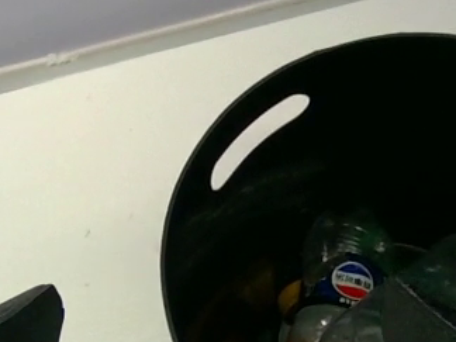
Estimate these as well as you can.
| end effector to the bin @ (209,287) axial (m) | 0.073 |
